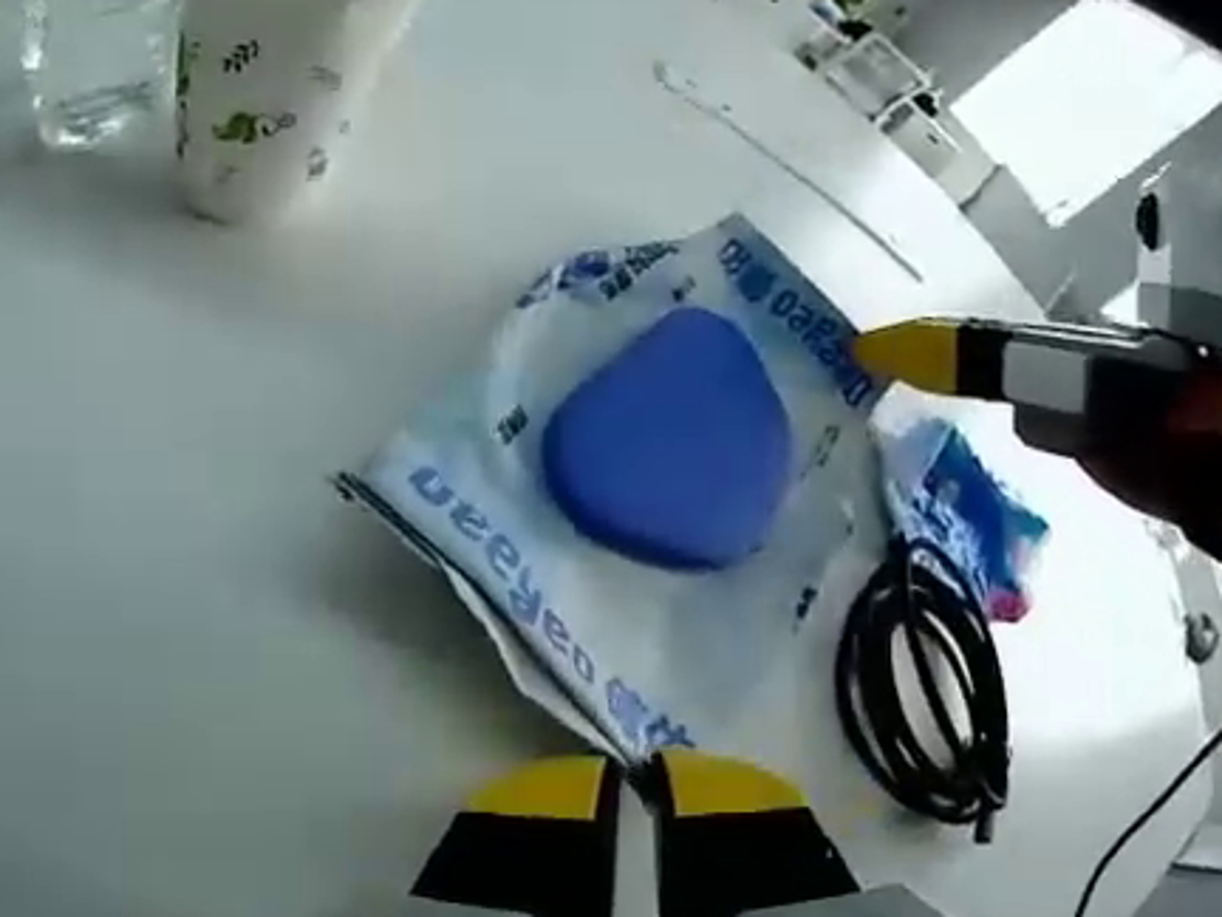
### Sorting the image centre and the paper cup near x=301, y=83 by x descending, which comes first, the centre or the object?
the centre

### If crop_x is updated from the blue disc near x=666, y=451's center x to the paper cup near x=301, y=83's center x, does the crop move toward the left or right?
left

